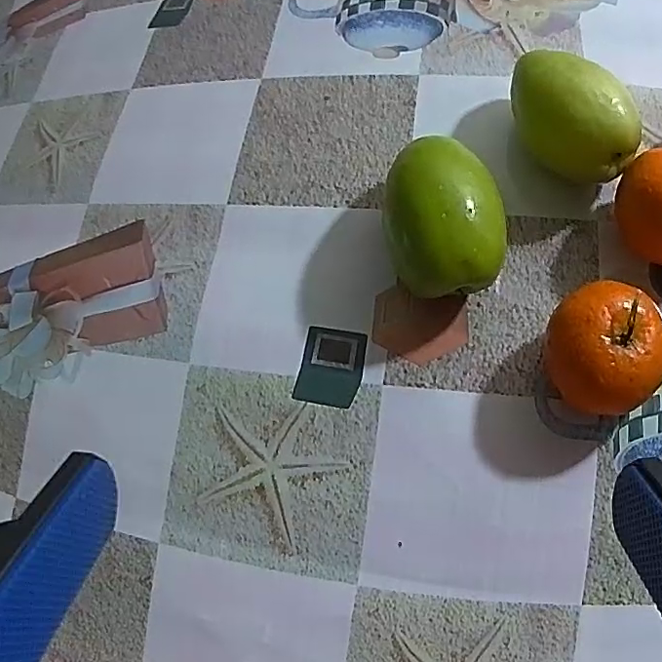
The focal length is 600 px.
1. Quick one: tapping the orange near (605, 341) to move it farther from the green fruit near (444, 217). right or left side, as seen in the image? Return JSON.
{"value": "left"}
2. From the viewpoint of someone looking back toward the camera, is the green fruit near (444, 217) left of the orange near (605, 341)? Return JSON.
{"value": "no"}
